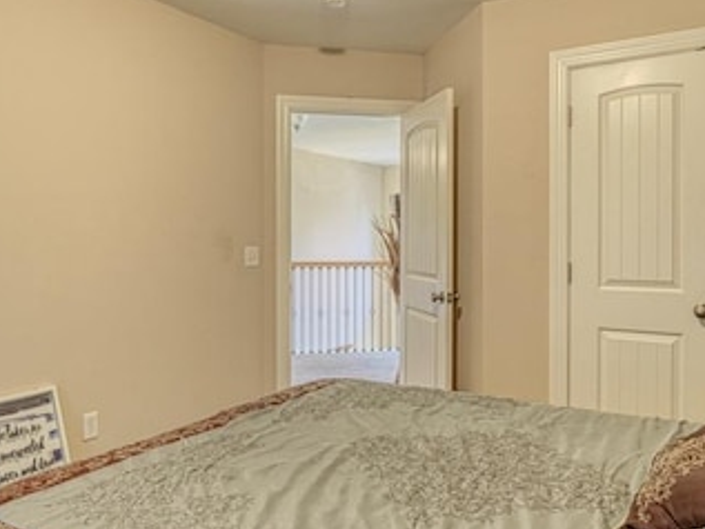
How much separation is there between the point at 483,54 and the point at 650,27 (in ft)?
2.42

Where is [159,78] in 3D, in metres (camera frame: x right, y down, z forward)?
(-0.99, -0.95, 3.15)

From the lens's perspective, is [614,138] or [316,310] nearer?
[614,138]

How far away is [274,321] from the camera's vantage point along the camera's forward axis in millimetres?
3917

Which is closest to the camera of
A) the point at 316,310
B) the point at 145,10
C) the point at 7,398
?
the point at 7,398

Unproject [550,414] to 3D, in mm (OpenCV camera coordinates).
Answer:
(571, 433, 1849)

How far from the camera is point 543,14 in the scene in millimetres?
2969

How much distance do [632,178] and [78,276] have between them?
2.51 meters

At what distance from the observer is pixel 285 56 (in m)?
3.83

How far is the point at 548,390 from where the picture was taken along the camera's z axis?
3026 millimetres

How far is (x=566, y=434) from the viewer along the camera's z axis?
167 centimetres

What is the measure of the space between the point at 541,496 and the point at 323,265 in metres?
5.83

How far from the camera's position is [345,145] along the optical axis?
7401 millimetres

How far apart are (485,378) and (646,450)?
1.60 metres

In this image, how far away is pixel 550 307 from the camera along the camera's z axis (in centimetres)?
300

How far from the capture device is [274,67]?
12.5ft

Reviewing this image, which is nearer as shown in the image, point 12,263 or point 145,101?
point 12,263

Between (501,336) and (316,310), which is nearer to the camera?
(501,336)

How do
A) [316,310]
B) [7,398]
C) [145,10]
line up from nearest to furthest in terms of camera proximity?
[7,398]
[145,10]
[316,310]

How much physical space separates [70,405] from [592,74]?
2794 mm

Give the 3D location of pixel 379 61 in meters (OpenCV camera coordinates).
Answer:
(0.16, -1.29, 3.92)

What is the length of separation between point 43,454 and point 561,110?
2.74 metres

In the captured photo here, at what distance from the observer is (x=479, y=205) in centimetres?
318
